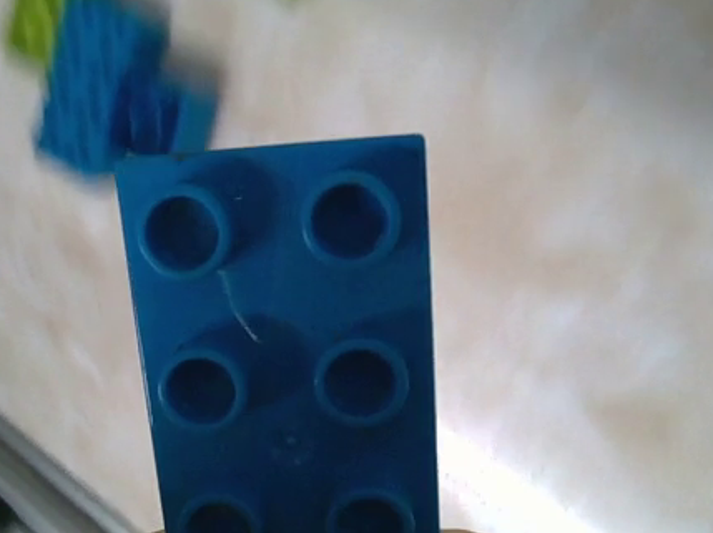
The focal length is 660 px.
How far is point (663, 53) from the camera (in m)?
0.180
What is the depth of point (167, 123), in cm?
22.6
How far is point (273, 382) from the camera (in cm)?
7.1
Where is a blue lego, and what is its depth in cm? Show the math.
Position in the image: (280, 258)
Endpoints: (152, 430), (434, 410)
Apparent span = √((434 - 152)² + (430 - 410)²) = 283 px
True span ≈ 3.2 cm
Depth = focal length · true span / apparent span = 660 · 3.2 / 283 = 7.5 cm
